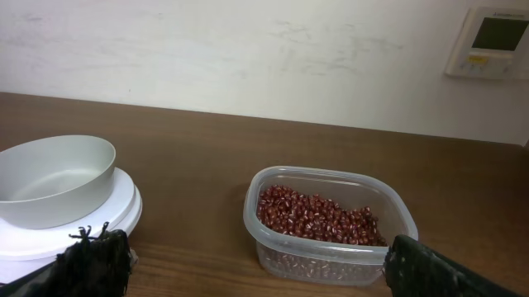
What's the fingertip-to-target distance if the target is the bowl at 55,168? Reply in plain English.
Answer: Distance from the fingertips to the bowl at 55,168: 33.0 cm.
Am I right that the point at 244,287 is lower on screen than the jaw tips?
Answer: Yes.
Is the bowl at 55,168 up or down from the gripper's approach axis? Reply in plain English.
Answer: It's down in the gripper's frame.
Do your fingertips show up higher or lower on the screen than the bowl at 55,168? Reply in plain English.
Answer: The fingertips are lower in the picture.
